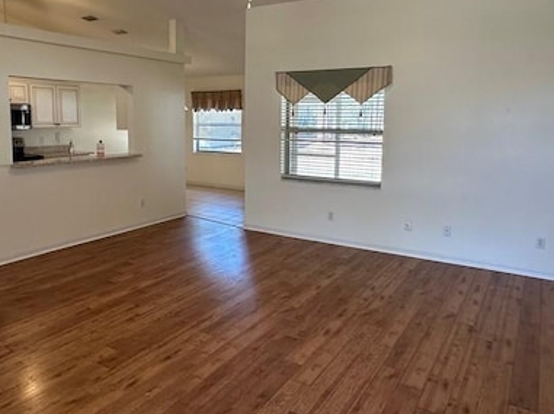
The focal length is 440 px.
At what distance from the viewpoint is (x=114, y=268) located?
4.47 m

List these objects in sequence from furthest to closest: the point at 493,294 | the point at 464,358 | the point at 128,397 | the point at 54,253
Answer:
the point at 54,253, the point at 493,294, the point at 464,358, the point at 128,397

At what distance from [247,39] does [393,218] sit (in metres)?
2.91

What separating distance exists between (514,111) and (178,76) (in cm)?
449

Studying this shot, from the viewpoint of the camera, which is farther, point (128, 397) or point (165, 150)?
point (165, 150)

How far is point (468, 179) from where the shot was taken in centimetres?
462

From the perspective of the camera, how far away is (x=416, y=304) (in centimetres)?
383

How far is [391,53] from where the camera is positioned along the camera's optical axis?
15.6 feet

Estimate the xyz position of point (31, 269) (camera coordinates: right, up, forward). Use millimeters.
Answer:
(-2521, -634, 4365)

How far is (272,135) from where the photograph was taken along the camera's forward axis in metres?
5.70

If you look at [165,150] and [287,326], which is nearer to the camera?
[287,326]

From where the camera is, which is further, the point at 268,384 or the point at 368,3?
the point at 368,3

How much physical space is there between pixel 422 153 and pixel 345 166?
937mm

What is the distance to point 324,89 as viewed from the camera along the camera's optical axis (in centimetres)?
515

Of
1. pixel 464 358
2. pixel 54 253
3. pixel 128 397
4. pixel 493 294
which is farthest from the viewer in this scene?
pixel 54 253

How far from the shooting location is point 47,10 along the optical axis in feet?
20.5

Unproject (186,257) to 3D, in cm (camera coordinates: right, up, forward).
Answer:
(-101, -55, 485)

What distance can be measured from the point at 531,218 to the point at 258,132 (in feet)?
10.6

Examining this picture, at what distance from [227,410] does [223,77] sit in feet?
25.5

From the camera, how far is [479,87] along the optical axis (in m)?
4.41

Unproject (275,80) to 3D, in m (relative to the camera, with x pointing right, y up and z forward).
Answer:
(-0.03, 1.64, 5.50)

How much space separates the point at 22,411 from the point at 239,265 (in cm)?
258

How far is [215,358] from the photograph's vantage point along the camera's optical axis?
291cm
